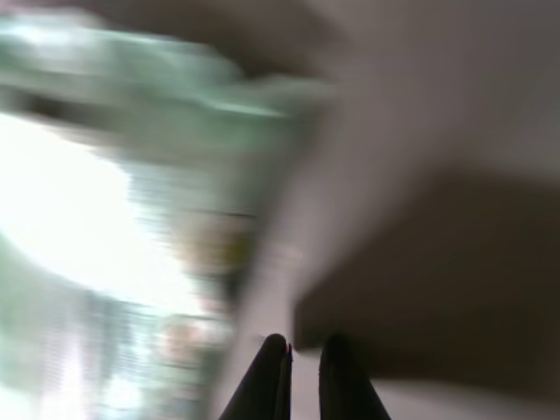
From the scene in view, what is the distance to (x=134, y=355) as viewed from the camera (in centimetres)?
11.4

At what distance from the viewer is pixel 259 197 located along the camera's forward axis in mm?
94

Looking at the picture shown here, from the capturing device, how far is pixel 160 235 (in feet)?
0.340

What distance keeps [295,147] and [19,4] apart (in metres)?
0.075

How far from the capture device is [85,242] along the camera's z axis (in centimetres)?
11.1

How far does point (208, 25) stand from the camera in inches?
3.49

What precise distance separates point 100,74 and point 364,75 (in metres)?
0.059

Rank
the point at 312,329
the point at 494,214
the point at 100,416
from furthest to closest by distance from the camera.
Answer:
the point at 100,416 > the point at 312,329 > the point at 494,214

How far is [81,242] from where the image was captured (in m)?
0.111

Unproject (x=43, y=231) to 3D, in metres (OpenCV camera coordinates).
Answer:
(-0.059, 0.005, 0.115)

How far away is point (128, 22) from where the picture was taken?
0.096 m

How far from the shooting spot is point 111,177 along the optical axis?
104mm

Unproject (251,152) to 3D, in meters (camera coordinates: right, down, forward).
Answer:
(-0.006, -0.012, 0.092)

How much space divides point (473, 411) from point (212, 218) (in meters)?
0.068

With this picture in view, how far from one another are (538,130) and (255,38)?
53 millimetres

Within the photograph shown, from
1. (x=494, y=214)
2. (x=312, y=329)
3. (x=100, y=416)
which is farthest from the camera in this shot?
(x=100, y=416)

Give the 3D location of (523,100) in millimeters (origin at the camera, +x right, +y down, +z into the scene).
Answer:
(39, -18, 69)

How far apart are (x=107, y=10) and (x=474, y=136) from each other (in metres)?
0.080

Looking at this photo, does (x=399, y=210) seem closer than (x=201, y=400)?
Yes

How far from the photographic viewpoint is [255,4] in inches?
3.29

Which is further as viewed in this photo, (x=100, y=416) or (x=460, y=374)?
(x=100, y=416)

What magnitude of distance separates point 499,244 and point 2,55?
0.383 ft
